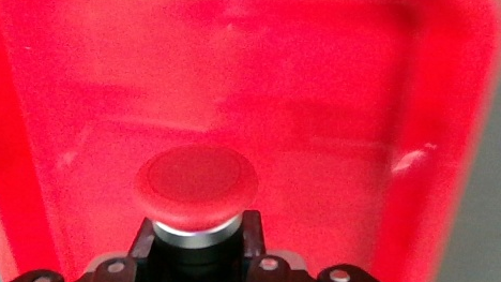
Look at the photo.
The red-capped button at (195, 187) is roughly 38 millimetres across.
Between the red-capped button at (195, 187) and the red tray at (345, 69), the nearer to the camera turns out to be the red-capped button.
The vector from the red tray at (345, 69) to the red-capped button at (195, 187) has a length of 111 millimetres.
